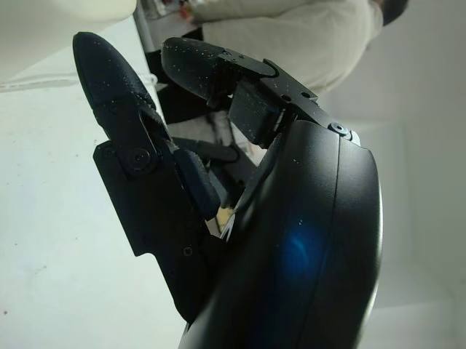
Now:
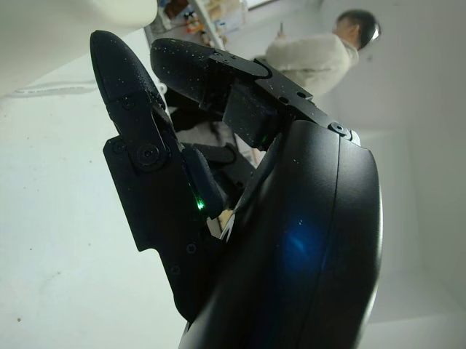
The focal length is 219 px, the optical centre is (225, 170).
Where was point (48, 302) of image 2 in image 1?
[35, 295]
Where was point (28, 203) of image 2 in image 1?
[11, 198]
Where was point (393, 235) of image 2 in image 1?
[388, 226]
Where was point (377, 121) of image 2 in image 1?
[374, 113]
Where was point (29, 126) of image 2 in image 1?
[11, 121]
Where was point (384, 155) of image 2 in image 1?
[381, 148]
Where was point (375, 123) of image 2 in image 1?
[372, 115]
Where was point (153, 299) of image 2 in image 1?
[144, 292]
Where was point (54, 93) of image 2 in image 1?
[37, 87]
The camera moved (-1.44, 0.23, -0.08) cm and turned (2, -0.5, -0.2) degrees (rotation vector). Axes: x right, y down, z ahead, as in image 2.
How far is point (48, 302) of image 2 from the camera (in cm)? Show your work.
Match in image 1: (35, 295)
Lens distortion: too large to triangulate
Depth by eye ≈ 21.8 cm
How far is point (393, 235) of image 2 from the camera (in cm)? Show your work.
Match in image 1: (388, 226)
Lens distortion: small
Without the rotation = (388, 226) rotated by (-2, 0.5, 0.2) degrees = (392, 235)
Shift in x = 392 − 393 = -1 px, too small to triangulate
Depth by eye ≈ 249.4 cm
